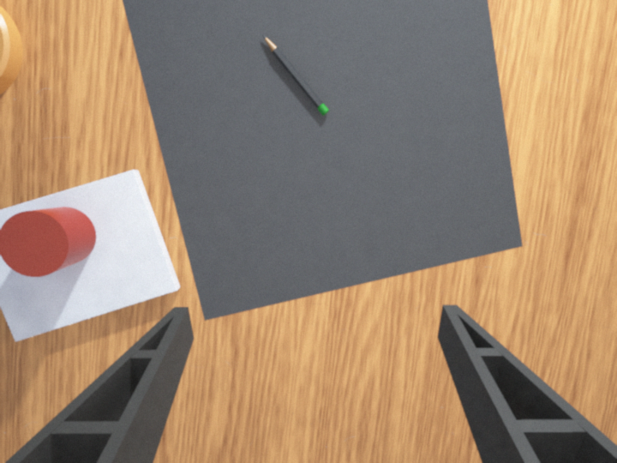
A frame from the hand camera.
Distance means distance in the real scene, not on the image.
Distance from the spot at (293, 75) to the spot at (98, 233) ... 22 cm
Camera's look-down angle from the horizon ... 81 deg
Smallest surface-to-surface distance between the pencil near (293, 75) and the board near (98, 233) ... 16 cm
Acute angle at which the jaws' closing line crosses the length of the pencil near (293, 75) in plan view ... 50 deg
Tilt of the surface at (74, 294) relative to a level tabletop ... 0 deg
